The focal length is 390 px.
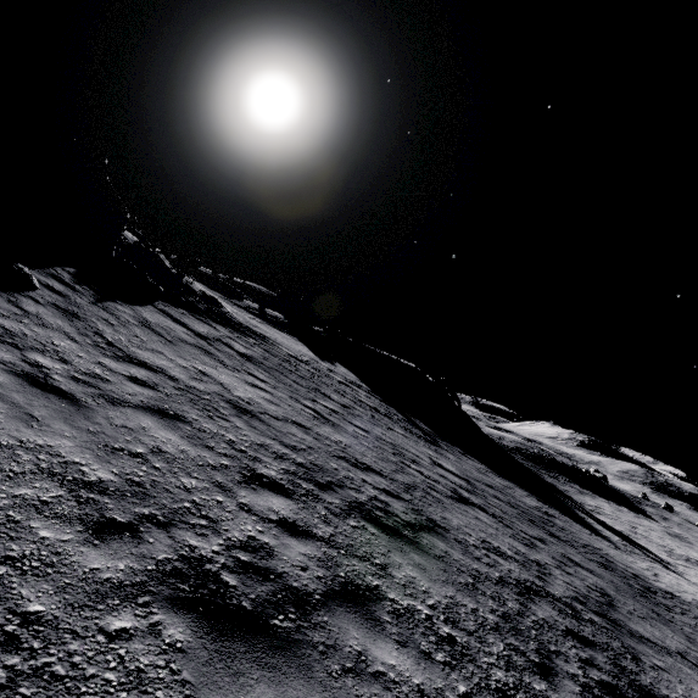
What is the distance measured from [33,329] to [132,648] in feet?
21.1

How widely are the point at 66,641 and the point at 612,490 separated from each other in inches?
2752

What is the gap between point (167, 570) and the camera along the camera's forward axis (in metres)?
3.48

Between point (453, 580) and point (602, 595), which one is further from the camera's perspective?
point (602, 595)

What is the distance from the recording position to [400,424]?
65.9 feet

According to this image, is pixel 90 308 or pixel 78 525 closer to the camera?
pixel 78 525

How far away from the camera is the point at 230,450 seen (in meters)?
6.57

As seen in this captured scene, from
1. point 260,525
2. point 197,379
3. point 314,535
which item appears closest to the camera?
point 260,525

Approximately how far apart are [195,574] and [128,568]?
0.61 m

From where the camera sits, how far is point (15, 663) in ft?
7.33

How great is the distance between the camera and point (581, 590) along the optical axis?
32.0 feet

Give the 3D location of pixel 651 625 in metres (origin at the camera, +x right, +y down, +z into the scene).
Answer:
(7.86, 7.25, 10.07)

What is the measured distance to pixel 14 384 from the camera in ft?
16.3

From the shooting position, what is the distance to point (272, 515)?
209 inches

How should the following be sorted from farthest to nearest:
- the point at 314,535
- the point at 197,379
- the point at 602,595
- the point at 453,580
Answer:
the point at 602,595 → the point at 197,379 → the point at 453,580 → the point at 314,535

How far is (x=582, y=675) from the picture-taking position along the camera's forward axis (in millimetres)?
5717

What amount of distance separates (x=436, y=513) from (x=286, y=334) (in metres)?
27.7

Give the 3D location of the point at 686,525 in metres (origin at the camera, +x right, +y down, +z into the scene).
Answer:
(47.54, 25.17, 55.12)

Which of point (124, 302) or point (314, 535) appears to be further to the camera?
point (124, 302)

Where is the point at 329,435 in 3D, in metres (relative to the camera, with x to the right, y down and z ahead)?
(-0.56, 2.46, 10.78)

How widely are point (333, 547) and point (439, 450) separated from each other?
1461 cm

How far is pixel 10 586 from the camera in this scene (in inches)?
103

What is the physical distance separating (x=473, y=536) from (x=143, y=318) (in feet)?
34.9
